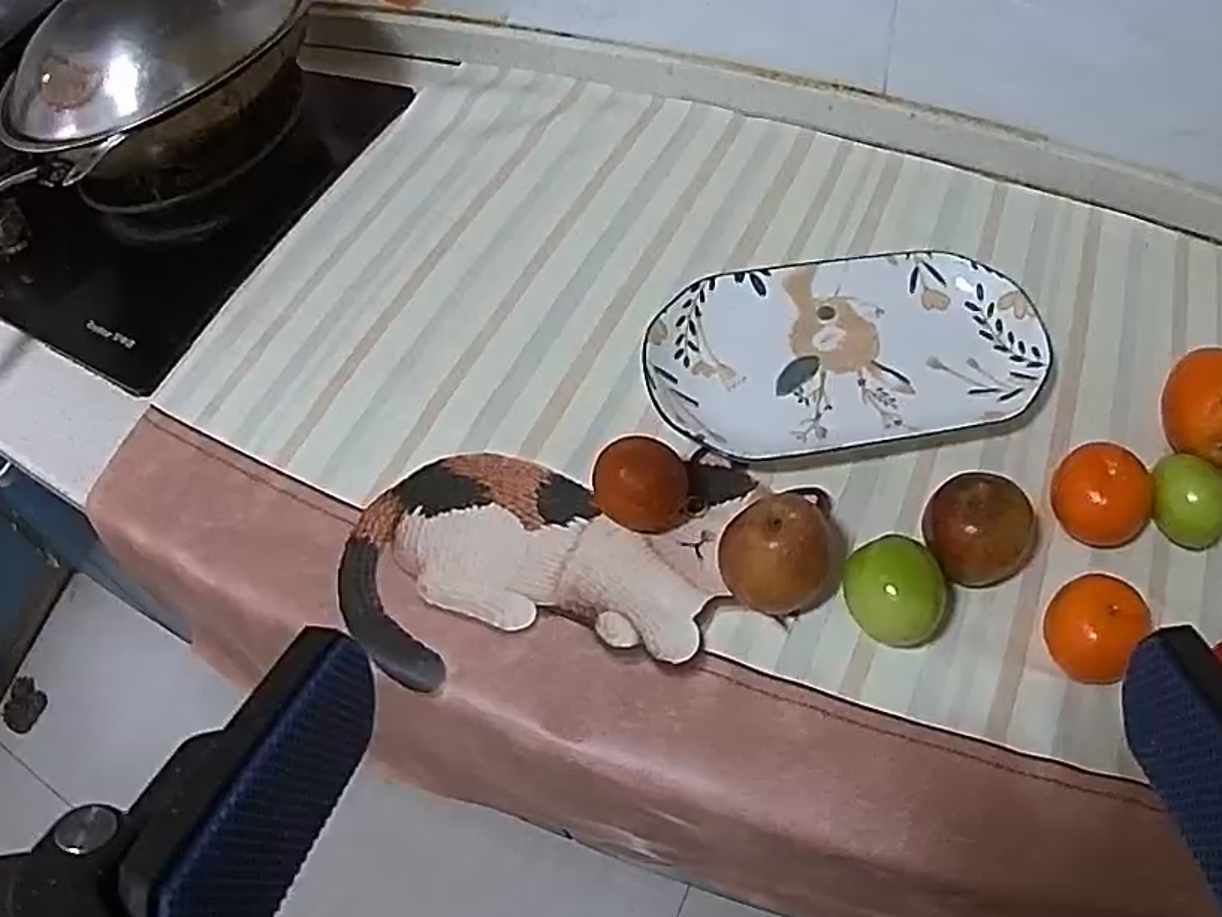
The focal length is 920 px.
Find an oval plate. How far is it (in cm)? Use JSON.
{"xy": [808, 358], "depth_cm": 62.5}
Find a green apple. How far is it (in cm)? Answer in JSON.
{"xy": [899, 594], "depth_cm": 47.7}
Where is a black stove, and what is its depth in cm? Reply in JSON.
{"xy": [118, 290], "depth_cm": 66.2}
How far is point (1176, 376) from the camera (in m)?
0.572
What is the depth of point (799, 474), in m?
0.574
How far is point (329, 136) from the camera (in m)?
0.791
